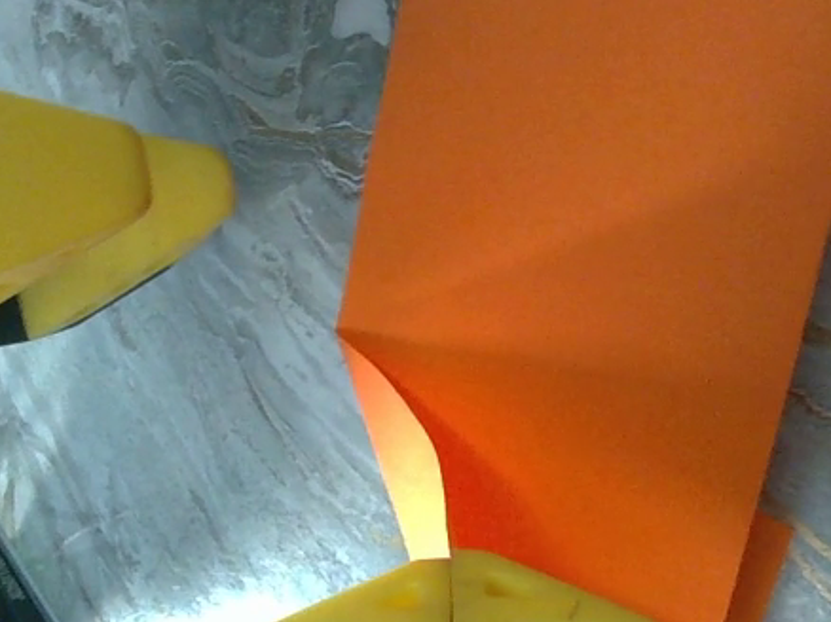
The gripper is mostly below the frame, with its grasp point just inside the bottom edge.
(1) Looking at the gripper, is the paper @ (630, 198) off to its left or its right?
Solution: Right, as far as I can tell.
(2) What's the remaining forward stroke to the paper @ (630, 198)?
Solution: Something like 5.3 centimetres.
